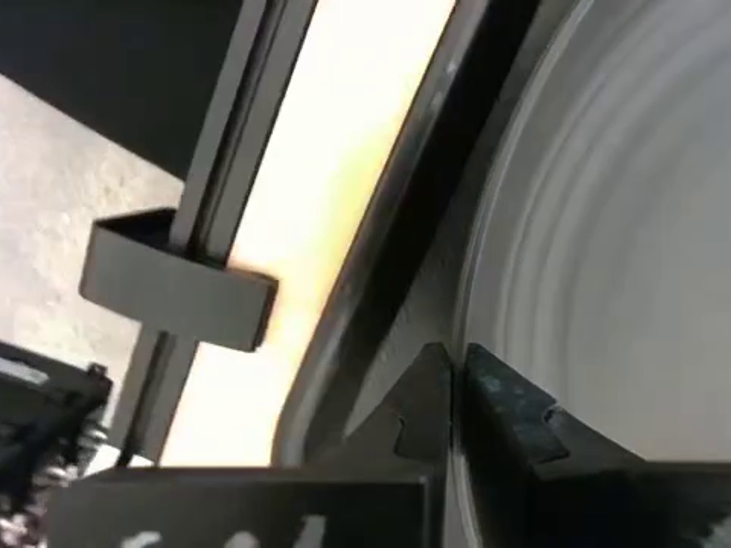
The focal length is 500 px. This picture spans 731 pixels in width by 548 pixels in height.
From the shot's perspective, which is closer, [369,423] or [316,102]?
[369,423]

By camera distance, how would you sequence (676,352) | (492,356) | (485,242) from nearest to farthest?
(492,356), (485,242), (676,352)

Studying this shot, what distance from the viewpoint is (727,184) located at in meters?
0.13

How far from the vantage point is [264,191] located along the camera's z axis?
0.14m

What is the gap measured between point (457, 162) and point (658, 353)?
0.08m

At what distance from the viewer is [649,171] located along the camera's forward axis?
12.8 cm

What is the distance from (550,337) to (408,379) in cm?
6.4

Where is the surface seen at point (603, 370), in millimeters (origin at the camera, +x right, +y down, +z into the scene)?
(69, 28, 137)

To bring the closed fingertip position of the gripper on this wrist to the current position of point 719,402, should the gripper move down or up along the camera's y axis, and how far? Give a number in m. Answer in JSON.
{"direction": "down", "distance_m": 0.022}

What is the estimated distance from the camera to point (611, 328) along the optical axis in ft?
0.44

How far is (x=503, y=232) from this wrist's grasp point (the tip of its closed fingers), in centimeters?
3.5

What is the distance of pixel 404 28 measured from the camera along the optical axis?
0.12m

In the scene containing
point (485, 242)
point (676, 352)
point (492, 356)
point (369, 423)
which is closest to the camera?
point (369, 423)

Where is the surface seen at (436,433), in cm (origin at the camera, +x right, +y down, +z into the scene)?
(1.0, 2.1, 6.6)

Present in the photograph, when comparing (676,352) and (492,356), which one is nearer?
(492,356)

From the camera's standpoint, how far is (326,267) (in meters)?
0.14

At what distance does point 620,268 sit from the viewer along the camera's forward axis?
5.21 inches

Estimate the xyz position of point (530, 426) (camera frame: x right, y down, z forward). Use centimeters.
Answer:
(2.3, 2.1, 6.7)

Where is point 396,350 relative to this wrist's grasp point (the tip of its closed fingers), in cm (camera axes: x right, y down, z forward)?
(-1.1, 0.3, 3.4)

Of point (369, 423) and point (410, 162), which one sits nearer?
point (369, 423)

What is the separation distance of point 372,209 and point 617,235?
6.8 cm

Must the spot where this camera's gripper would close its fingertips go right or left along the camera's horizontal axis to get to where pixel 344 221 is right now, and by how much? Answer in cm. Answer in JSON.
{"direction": "left", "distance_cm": 2.6}

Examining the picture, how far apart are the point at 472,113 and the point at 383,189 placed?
0.03 meters

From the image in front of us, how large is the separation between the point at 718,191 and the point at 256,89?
13.1cm

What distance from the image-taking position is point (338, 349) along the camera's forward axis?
5.41 inches

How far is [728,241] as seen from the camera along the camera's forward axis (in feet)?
0.45

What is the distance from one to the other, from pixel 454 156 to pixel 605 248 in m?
0.05
